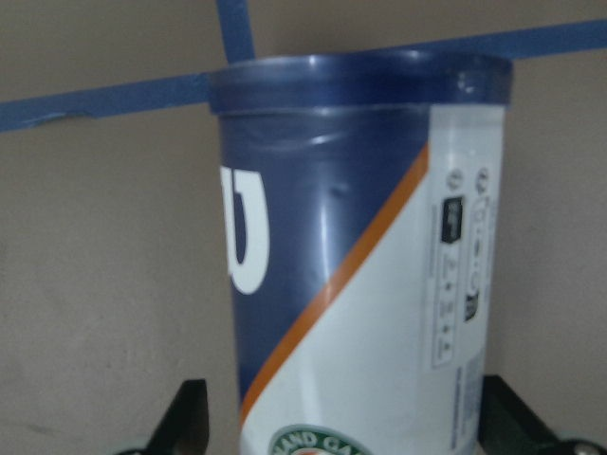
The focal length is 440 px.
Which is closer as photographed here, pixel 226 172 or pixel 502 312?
pixel 226 172

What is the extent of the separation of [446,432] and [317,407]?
1.23 inches

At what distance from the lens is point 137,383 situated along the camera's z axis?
0.573 ft

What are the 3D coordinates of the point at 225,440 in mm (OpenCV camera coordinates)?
(-33, 88, 182)

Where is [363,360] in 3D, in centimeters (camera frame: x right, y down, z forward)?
(1.3, 2.9, 9.8)

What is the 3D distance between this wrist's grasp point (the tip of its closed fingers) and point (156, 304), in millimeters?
75

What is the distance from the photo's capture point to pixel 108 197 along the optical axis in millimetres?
158

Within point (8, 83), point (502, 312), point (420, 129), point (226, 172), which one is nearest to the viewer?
point (420, 129)

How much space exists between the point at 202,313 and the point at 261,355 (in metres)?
0.067

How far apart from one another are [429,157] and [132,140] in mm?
109

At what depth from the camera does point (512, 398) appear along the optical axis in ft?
0.418

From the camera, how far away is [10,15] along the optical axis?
0.468 ft

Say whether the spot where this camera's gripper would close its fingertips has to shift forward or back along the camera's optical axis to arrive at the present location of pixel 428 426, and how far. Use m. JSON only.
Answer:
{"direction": "back", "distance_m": 0.058}

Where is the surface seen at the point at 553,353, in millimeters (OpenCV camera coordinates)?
(101, 51, 179)

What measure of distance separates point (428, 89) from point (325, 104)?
0.77 inches

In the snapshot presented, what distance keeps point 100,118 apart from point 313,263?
0.337ft

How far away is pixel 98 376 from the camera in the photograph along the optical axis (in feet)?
0.569

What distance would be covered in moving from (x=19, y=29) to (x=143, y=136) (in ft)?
0.168

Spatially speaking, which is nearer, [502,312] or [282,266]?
[282,266]

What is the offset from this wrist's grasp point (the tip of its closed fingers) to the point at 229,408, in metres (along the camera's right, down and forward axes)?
(-0.043, 0.015, 0.019)

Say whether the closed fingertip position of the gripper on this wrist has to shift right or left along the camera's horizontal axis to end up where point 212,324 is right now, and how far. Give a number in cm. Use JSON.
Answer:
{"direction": "left", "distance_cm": 4.8}

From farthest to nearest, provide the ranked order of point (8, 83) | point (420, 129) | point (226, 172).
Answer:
1. point (8, 83)
2. point (226, 172)
3. point (420, 129)

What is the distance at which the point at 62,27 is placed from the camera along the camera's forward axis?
0.473 feet

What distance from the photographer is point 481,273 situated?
9.9 centimetres

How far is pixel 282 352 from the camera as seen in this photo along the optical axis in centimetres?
10.3

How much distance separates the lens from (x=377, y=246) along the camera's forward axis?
0.091m
